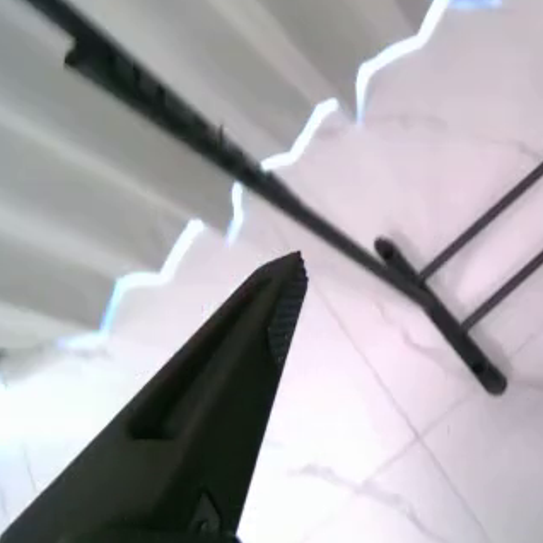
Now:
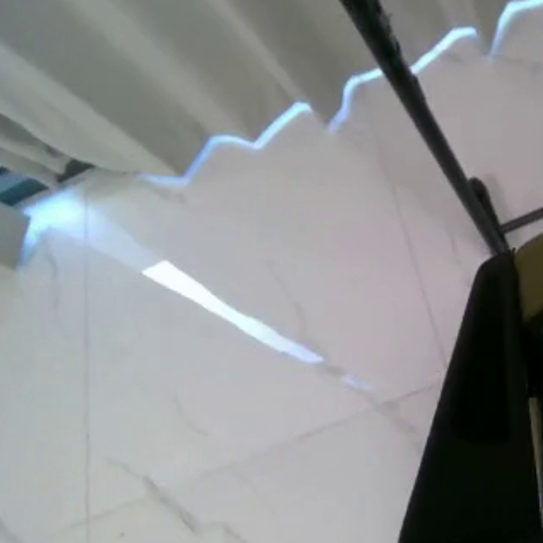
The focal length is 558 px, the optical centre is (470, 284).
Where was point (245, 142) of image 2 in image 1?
[151, 275]
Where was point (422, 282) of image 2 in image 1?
[363, 353]
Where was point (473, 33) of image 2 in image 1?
[337, 103]
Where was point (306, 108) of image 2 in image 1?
[201, 226]
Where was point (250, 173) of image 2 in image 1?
[165, 305]
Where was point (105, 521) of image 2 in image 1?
out of view
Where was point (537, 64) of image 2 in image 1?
[403, 113]
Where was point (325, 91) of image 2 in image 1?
[212, 206]
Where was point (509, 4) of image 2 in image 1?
[361, 66]
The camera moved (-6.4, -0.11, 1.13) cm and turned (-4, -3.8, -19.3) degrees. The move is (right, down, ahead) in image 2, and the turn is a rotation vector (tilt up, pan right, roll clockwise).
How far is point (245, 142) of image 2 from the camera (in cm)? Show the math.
Same point in image 1: (151, 275)
Lens distortion: small
With the camera's turn undone = (151, 275) rotated by (4, 3.8, 19.3) degrees = (221, 141)
Disparity in x = 221 − 245 = -24 px
Pixels from centre = 221 − 470 = -249 px
Depth = (focal length × move right − pixels from centre × move ahead) ÷ disparity = (558 × (-6.4) − (-249) × 1.13) ÷ (-24) = (-3571.2 − (-281.37)) ÷ (-24) = -3289.83 ÷ (-24) = 137.1 cm
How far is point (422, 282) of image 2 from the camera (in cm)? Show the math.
Same point in image 1: (363, 353)
Lens distortion: small
With the camera's turn undone = (363, 353) rotated by (4, 3.8, 19.3) degrees = (391, 281)
Disparity in x = 391 − 422 = -31 px
Pixels from centre = 391 − 470 = -79 px
Depth = (focal length × move right − pixels from centre × move ahead) ÷ disparity = (558 × (-6.4) − (-79) × 1.13) ÷ (-31) = (-3571.2 − (-89.27)) ÷ (-31) = -3481.93 ÷ (-31) = 112.3 cm
